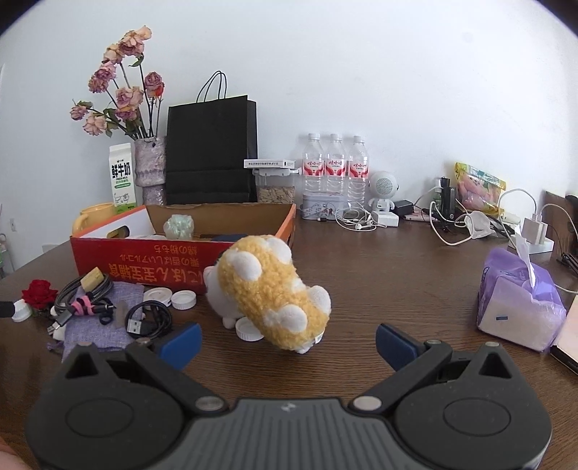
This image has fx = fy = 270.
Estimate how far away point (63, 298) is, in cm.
24.8
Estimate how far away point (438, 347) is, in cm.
8.1
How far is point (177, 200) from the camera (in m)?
0.71
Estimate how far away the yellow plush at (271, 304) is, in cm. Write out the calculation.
Real size ~ 9.9 cm
Opposite edges: (226, 251), (309, 348)
Apparent size = sqrt((309 - 226)**2 + (348 - 251)**2) = 128 px
Distance from the camera = focal length * real size / apparent size = 270 * 9.9 / 128 = 20.9 cm
